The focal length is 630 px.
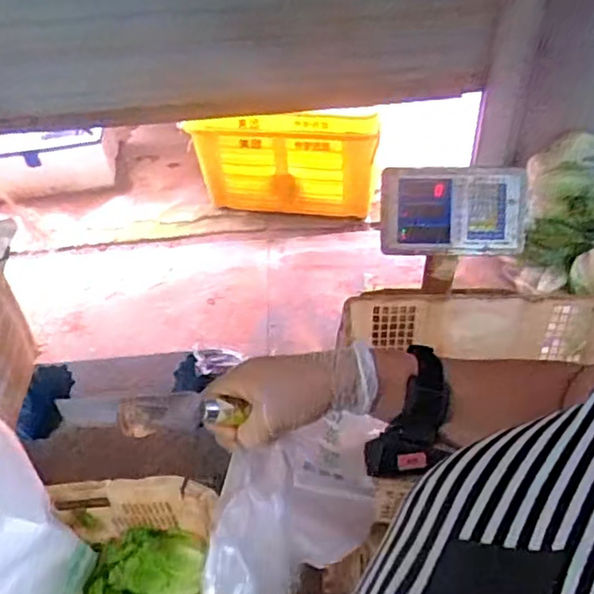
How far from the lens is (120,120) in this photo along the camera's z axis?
6.171 ft

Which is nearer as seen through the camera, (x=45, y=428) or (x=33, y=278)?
(x=45, y=428)

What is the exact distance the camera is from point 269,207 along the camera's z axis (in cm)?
233.5

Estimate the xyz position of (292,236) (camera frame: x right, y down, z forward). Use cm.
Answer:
(-1.6, -21.3, 222.7)

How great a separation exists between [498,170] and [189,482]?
738 millimetres

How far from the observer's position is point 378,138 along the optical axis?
6.657ft

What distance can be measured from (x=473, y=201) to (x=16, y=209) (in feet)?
6.26

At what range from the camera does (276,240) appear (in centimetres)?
221.2

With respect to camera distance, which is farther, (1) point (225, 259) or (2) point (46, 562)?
(1) point (225, 259)

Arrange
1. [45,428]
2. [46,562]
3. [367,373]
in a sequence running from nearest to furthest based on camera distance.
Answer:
[367,373], [46,562], [45,428]

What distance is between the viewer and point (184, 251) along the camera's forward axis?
87.52 inches

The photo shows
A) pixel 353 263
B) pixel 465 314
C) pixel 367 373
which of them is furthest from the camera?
pixel 353 263

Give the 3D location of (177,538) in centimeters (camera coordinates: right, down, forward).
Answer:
(-21.5, 43.7, 113.8)

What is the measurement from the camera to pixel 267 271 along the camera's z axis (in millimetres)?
2106

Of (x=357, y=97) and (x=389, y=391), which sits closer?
(x=389, y=391)

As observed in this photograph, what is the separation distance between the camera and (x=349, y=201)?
2246 millimetres

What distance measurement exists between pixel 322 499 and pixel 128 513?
738mm

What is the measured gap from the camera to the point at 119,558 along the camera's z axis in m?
1.12

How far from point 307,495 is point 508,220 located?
2.403 ft

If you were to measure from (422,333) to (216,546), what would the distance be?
2.390 feet

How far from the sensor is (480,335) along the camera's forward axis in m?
1.10

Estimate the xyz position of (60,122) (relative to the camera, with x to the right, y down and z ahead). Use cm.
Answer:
(-71.6, -52.8, 190.1)

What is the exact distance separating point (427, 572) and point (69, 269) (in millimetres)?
2025
